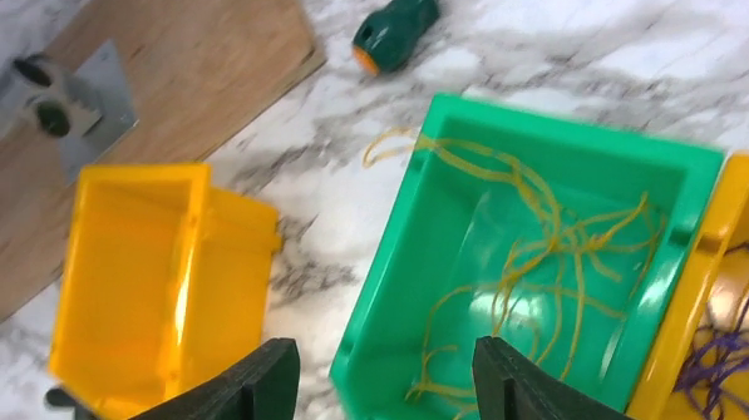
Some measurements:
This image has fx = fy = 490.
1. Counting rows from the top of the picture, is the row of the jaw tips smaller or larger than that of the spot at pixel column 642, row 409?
smaller
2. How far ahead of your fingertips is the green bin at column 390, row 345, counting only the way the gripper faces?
approximately 58 mm
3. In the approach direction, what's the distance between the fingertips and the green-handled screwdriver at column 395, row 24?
approximately 234 mm
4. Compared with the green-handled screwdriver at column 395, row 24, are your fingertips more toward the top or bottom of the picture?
bottom
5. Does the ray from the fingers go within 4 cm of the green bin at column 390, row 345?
nope
